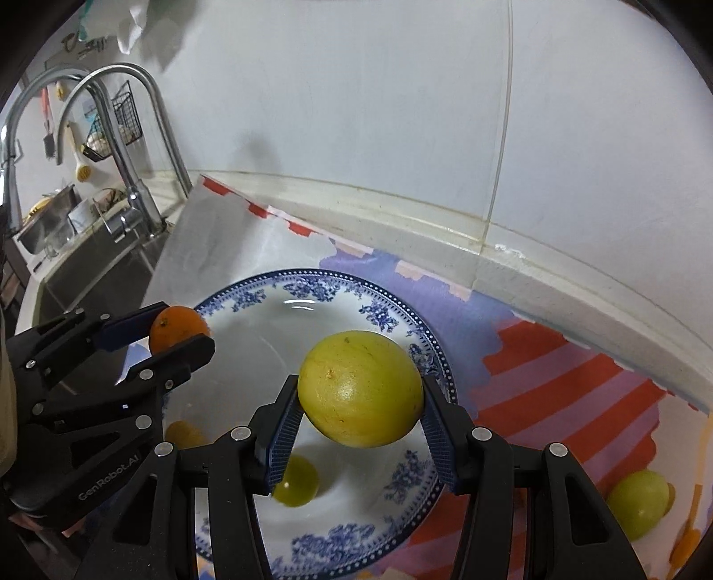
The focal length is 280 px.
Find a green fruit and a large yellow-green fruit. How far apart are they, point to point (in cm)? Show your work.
Green fruit: pixel (298, 488), depth ≈ 10.7 cm
Large yellow-green fruit: pixel (360, 389), depth ≈ 8.9 cm
Gap in the image plane ≈ 6.5 cm
Depth gap = 10.7 − 8.9 = 1.8 cm
Total distance = √(gap in the image plane² + depth gap²) = √(6.5² + 1.8²) = 6.7 cm
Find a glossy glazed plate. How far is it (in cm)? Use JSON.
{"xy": [266, 321], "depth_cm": 19.8}
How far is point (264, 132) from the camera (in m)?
0.220
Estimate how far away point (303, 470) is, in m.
0.113
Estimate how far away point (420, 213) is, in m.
0.196
